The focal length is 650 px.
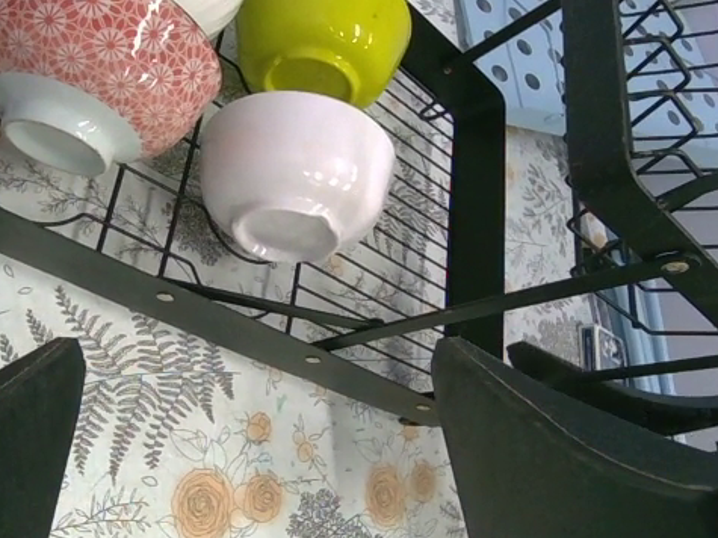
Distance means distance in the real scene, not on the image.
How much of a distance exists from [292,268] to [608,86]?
25.9 centimetres

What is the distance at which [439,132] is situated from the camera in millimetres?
606

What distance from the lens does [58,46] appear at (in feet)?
0.763

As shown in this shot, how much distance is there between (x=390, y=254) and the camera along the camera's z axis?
513 mm

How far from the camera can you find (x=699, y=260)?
0.757ft

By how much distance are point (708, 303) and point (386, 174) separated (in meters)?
0.158

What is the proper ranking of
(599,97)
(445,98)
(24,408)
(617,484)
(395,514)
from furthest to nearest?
(445,98), (395,514), (599,97), (24,408), (617,484)

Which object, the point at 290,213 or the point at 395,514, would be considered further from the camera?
the point at 395,514

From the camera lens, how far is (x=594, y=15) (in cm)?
22.7

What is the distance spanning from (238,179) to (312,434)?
0.177m

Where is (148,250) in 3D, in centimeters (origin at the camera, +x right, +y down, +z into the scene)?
(-11.9, -1.1, 35.6)

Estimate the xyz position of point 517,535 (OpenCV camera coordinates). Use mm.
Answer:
(24, 41, 105)

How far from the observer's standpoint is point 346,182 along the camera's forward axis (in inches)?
12.82

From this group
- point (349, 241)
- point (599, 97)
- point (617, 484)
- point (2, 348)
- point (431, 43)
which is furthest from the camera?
point (431, 43)

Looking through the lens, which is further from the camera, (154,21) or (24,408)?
(154,21)

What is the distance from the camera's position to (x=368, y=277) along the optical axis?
487mm

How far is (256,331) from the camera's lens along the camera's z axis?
33.1 cm

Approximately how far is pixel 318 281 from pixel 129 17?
9.53 inches

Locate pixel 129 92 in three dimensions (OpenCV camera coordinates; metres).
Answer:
(-0.092, -0.071, 0.250)

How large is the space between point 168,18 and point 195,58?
0.021 meters

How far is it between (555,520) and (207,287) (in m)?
0.303

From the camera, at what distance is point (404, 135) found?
567 millimetres

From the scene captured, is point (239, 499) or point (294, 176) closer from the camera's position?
point (294, 176)
